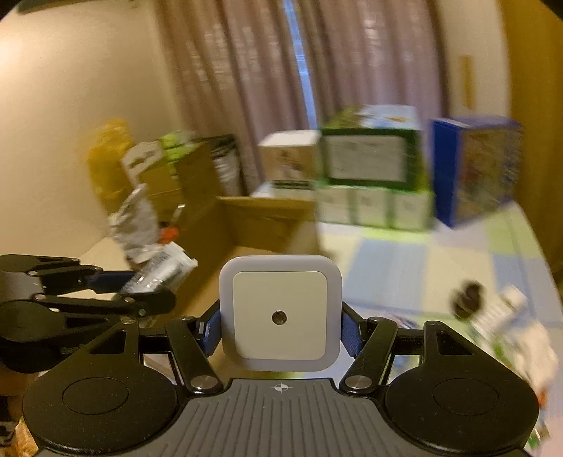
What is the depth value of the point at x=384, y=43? I'd estimate 100.9 cm.
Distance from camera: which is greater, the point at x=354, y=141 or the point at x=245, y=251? Farther: the point at x=245, y=251
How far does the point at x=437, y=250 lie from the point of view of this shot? The depth is 46.2 cm.
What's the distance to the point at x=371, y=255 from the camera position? 49.7 cm.
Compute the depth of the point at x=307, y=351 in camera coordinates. 11.8 cm from the camera.
